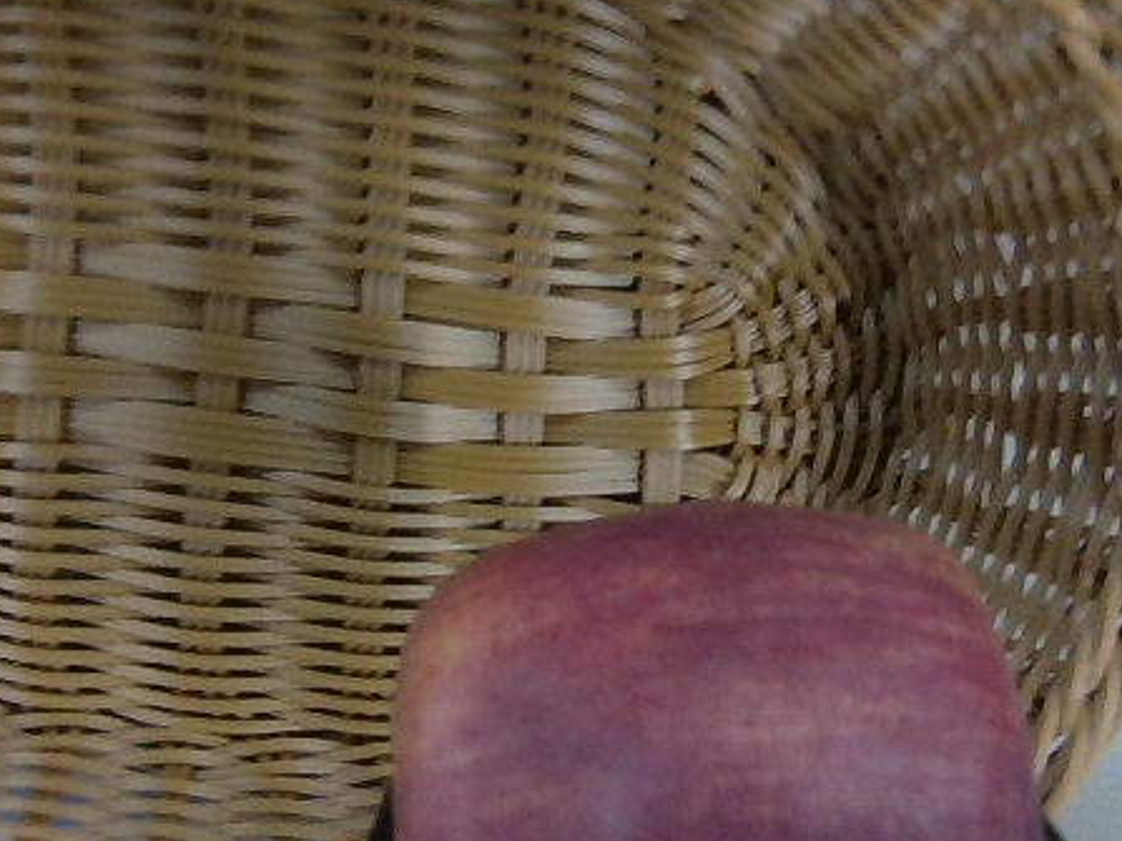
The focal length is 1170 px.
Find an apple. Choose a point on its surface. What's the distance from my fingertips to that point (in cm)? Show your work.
Where the fingertips would meet: at (698, 827), depth ≈ 16.0 cm
Apple: at (716, 756), depth ≈ 13.8 cm
Forward = object depth - fingertip depth = 13.8 - 16.0 = -2.2 cm
Right of the fingertips ≈ 0.0 cm
Down from the fingertips ≈ -1.6 cm
Straight-line distance = √(forward² + right² + down²) = √((-2.2)² + 0.0² + (-1.6)²) = 2.7 cm
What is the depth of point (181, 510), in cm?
24.6
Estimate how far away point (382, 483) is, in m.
0.251
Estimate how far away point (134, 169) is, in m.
0.234
